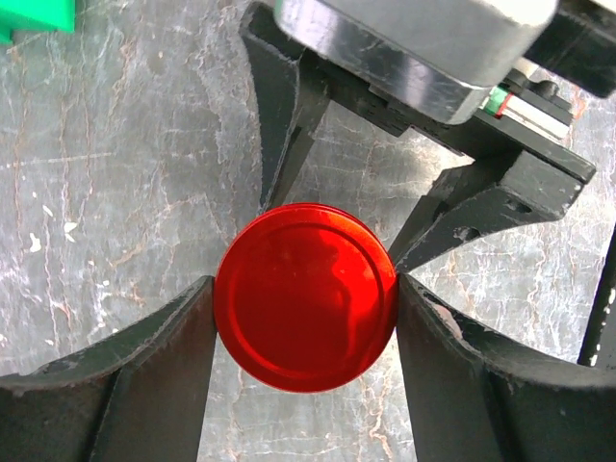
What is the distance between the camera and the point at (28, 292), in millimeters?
About 265 mm.
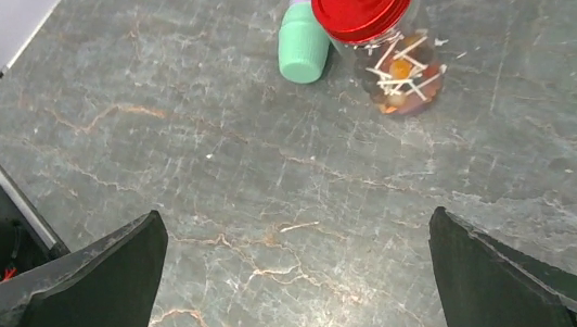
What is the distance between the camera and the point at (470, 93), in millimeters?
About 358 mm.
